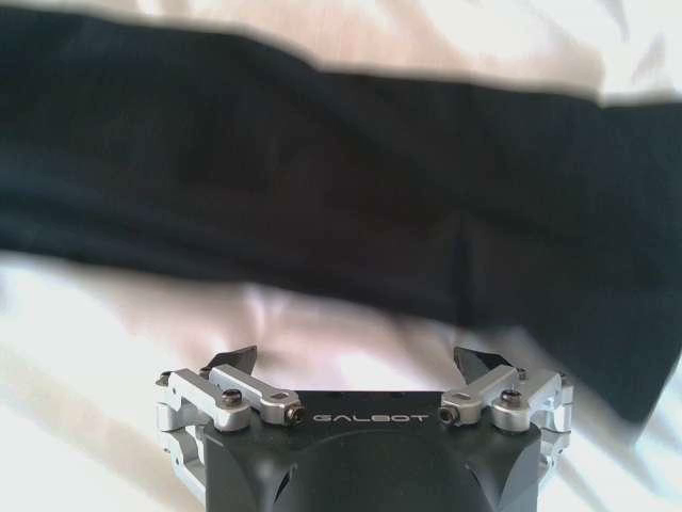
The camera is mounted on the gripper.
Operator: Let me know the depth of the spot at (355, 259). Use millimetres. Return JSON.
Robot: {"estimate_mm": 251}
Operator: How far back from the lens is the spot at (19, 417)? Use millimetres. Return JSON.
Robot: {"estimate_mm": 210}
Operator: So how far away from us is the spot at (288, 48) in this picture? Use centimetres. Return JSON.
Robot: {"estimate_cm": 28.7}
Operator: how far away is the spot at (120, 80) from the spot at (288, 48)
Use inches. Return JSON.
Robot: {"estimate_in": 4.6}
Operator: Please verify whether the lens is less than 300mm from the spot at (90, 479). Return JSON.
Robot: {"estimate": true}
